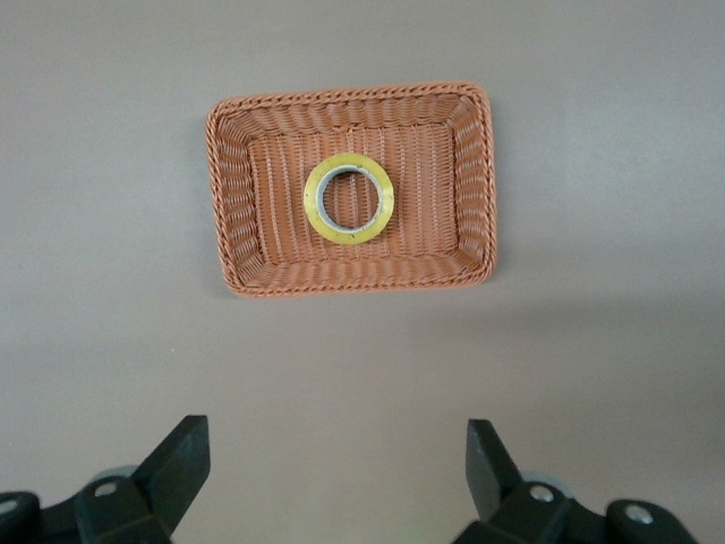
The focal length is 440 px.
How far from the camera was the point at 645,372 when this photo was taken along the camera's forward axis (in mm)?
620

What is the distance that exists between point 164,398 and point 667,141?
2.580 feet

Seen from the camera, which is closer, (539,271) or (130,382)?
(539,271)

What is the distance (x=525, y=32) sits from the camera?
0.560 m

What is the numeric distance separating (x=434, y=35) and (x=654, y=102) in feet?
0.984

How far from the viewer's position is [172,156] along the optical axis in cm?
59.5

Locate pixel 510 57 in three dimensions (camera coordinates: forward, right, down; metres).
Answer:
(0.565, 0.187, -0.285)

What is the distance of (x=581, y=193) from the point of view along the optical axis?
58.7 centimetres

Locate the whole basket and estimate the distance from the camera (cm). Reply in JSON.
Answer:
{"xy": [350, 278], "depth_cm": 57.1}

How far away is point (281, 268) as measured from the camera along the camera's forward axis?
1.971ft

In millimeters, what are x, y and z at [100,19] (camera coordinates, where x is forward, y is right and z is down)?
(572, -349, -338)

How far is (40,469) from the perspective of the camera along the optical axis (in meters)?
0.667

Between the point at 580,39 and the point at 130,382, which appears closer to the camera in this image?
the point at 580,39

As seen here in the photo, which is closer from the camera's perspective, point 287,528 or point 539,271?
point 539,271

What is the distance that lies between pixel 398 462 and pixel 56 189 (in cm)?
62.4

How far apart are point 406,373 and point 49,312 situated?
1.720ft

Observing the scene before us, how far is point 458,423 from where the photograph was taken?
638 millimetres

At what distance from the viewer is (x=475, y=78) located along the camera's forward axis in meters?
0.570
